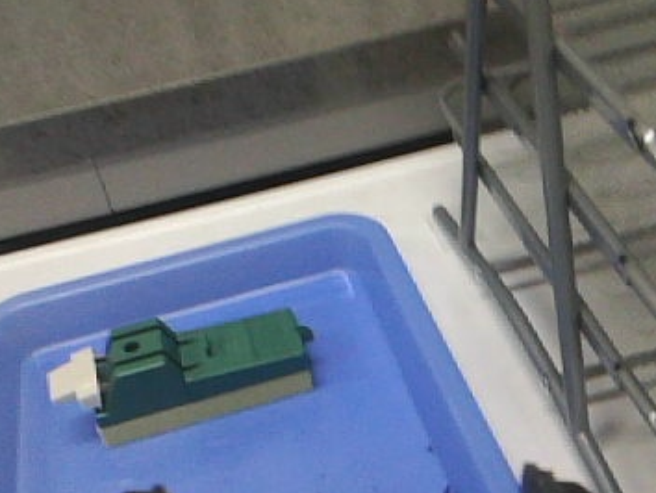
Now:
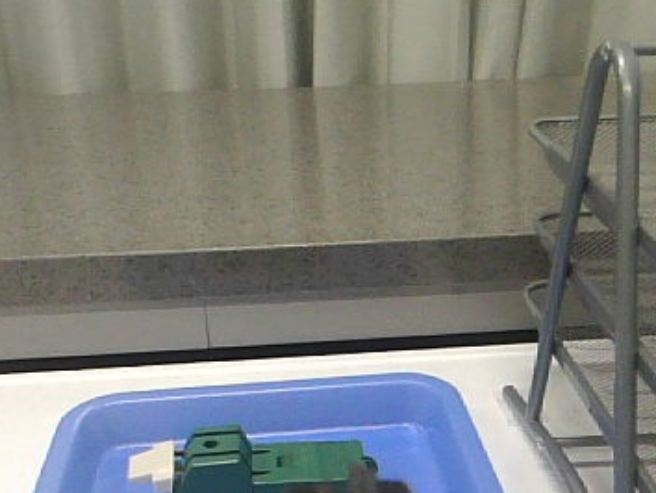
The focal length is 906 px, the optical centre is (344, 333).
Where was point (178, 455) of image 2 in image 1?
[100, 361]
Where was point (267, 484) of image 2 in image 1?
[201, 379]
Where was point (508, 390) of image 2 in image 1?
[438, 211]
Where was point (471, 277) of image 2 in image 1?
[381, 84]
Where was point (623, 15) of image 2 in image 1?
out of view
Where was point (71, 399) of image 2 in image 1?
out of view
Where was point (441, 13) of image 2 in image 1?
out of view
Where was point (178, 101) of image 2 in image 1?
out of view
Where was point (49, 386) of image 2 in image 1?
out of view
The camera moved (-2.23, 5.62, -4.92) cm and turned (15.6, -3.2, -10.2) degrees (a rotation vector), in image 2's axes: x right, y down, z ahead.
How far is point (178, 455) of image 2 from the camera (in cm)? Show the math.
Match in image 1: (100, 361)
Lens distortion: small
With the camera's turn undone = (100, 361) rotated by (-15.6, 3.2, 10.2) degrees = (121, 571)
Shift in y = 571 - 455 = 116 px
Pixels from centre = 571 - 333 = 238 px
Depth = (focal length × move down - pixels from centre × move ahead) / shift = (906 × 5.62 - 238 × (-4.92)) / 116 = (5091.72 - (-1170.96)) / 116 = 6262.68 / 116 = 54.0 cm
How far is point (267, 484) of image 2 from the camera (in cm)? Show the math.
Match in image 1: (201, 379)
Lens distortion: small
With the camera's turn undone = (201, 379) rotated by (-15.6, 3.2, 10.2) degrees = (218, 610)
Shift in y = 610 - 484 = 126 px
Pixels from centre = 610 - 333 = 277 px
Depth = (focal length × move down - pixels from centre × move ahead) / shift = (906 × 5.62 - 277 × (-4.92)) / 126 = (5091.72 - (-1362.84)) / 126 = 6454.56 / 126 = 51.2 cm
